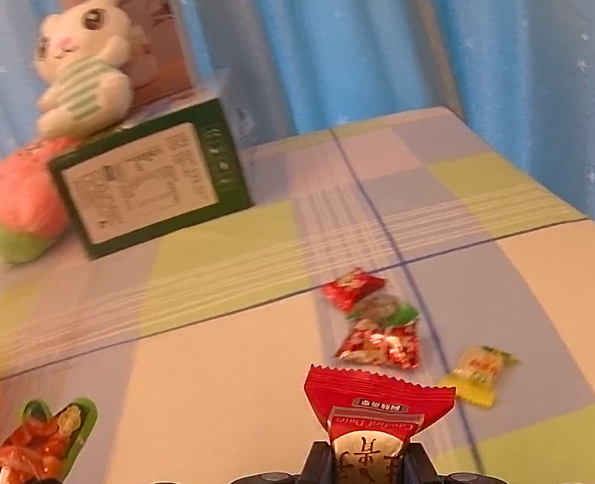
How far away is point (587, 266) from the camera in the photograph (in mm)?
328

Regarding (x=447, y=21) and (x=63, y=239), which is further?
(x=447, y=21)

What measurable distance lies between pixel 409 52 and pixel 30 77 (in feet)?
2.291

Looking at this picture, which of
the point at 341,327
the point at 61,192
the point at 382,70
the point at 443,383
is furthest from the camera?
the point at 382,70

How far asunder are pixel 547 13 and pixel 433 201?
0.457 m

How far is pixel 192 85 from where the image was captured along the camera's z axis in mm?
625

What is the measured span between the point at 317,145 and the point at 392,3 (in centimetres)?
26.0

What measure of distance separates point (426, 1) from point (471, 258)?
0.450 m

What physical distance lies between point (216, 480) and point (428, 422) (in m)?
0.171

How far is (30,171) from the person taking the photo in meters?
0.601

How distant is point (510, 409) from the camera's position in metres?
0.245

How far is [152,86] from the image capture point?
24.24 inches

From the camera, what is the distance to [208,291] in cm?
42.8

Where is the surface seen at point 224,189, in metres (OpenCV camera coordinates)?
(-0.078, -0.058, 0.542)

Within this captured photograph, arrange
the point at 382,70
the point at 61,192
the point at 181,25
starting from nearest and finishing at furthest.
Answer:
the point at 61,192
the point at 181,25
the point at 382,70

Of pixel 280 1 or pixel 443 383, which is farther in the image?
pixel 280 1

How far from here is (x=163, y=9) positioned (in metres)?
0.577

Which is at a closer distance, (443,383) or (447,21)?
(443,383)

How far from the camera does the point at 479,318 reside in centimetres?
31.5

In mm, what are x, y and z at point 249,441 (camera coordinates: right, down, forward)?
(-30, 115, 278)

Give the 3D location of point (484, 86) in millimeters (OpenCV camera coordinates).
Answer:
(290, -263, 756)

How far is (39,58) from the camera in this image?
0.523m

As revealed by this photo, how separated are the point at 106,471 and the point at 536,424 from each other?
26.3 cm
